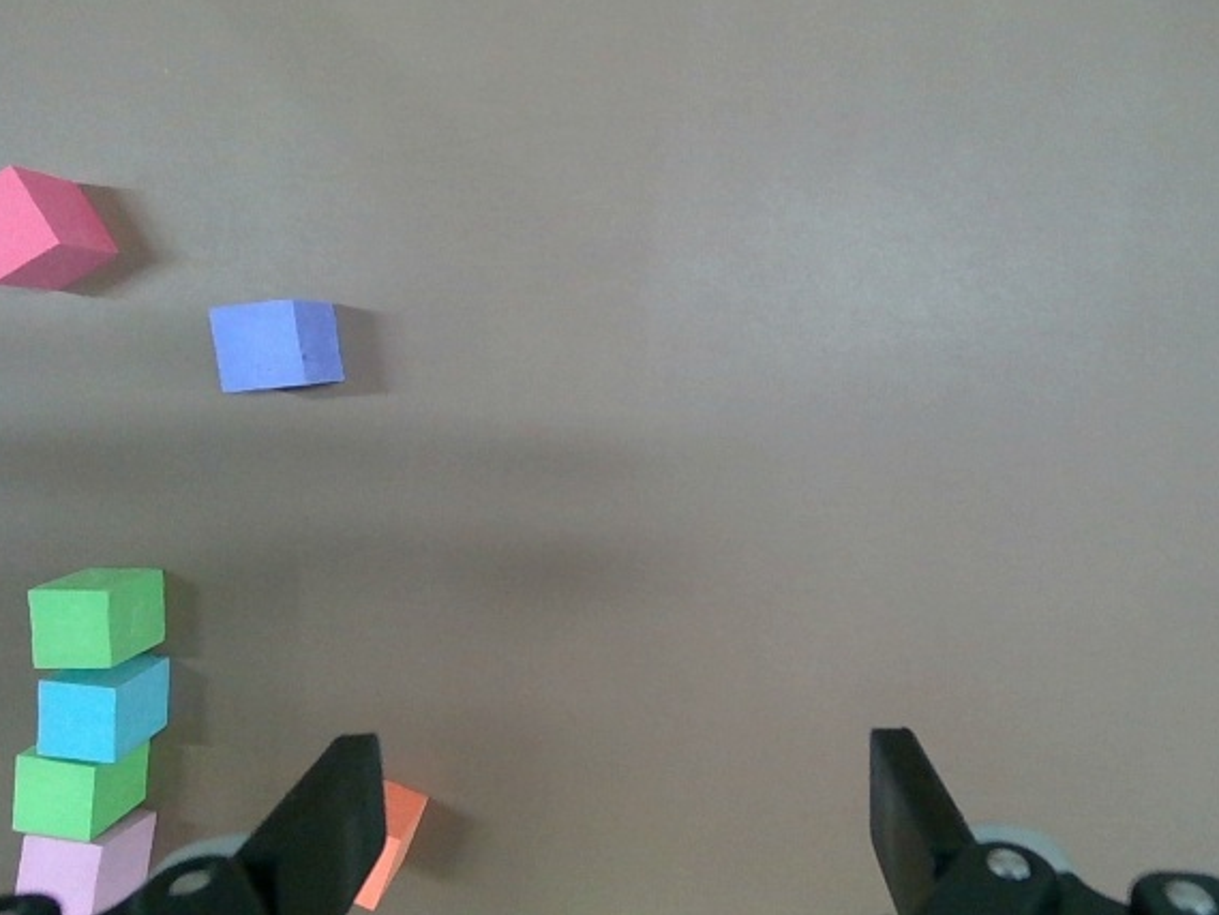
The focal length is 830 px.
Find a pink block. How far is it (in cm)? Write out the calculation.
Location: (52, 238)
Opposite edges: (55, 176), (55, 288)
Span in pixels = 288 - 176 = 112 px
True span: about 8.1 cm
Distance from the camera = focal length * true span / span in pixels = 830 * 8.1 / 112 = 60.0 cm
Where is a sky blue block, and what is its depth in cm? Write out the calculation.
Location: (101, 714)
Opposite edges: (102, 669), (102, 761)
Span in pixels = 761 - 669 = 92 px
True span: about 6.6 cm
Distance from the camera = focal length * true span / span in pixels = 830 * 6.6 / 92 = 59.5 cm
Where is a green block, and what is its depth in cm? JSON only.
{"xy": [95, 618], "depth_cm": 59.5}
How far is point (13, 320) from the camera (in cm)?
64.1
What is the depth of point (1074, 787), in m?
0.641
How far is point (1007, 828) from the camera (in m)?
0.648
